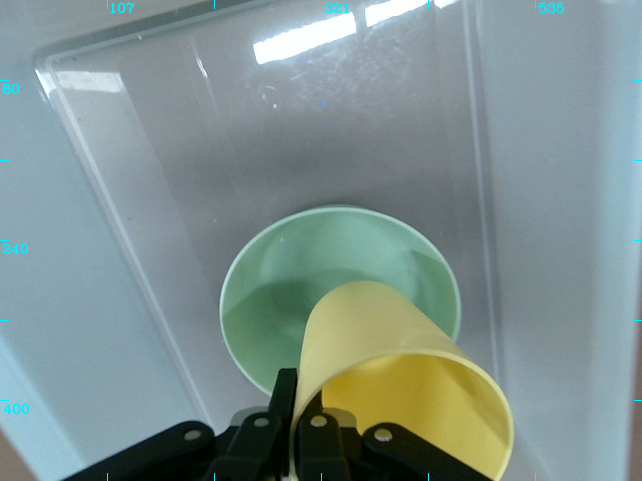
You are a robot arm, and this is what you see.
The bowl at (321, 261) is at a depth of 22.7 cm.
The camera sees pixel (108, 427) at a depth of 19.6 cm.
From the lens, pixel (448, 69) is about 19.0 cm away.
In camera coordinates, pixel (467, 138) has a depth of 20.3 cm.
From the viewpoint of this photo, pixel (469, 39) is 18.5 cm away.
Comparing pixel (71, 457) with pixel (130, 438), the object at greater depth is pixel (130, 438).
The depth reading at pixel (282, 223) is 20.8 cm.
